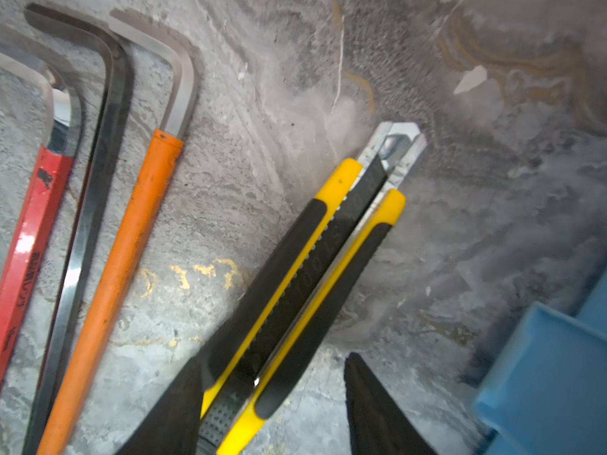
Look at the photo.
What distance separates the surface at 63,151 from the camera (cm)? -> Somewhere near 9.4 centimeters.
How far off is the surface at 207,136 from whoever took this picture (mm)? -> It's about 104 millimeters away.
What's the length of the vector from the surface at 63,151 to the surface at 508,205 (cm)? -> Looks like 18.2 centimeters.
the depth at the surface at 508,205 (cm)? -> Approximately 11.6 centimeters.
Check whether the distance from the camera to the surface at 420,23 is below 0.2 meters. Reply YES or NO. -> YES
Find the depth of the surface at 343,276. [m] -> 0.101 meters or so.
